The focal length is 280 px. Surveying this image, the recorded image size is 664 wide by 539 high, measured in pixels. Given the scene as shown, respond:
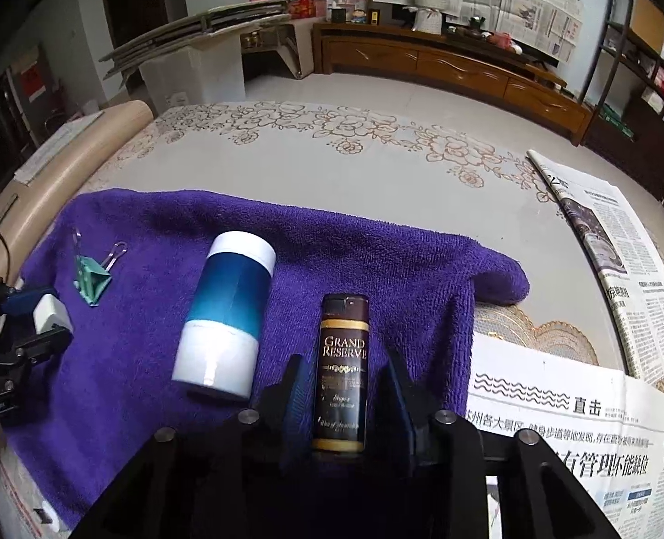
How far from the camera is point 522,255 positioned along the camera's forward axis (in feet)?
0.557

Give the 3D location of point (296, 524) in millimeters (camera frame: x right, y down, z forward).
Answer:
(-17, 107, 83)

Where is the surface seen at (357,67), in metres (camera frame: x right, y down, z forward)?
(0.148, -1.335, 1.502)

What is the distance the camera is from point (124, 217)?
17.4 centimetres

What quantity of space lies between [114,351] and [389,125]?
314mm

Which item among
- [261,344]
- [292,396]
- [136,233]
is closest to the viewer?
[292,396]

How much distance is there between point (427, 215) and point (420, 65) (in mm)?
1728

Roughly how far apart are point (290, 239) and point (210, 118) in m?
0.286

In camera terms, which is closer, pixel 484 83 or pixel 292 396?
pixel 292 396

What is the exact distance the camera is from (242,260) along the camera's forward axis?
12.5cm

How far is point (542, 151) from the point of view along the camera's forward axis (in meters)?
1.083

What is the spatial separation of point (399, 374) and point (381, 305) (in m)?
0.045

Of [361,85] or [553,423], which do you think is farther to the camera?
[361,85]

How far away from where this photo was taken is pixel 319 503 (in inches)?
3.51

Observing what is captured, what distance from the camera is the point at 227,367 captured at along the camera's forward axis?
0.323 feet

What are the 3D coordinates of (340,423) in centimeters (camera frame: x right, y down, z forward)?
(0.3, 6.3, 10.5)

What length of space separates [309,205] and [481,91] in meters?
1.782

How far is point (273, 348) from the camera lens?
5.21 inches

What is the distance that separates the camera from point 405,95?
4.408 ft

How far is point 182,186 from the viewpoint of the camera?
22.6 cm

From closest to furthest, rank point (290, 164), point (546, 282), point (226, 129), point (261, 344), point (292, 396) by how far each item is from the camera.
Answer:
point (292, 396)
point (261, 344)
point (546, 282)
point (290, 164)
point (226, 129)

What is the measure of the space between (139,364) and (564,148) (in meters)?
1.969

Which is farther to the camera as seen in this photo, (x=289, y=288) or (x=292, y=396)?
(x=289, y=288)
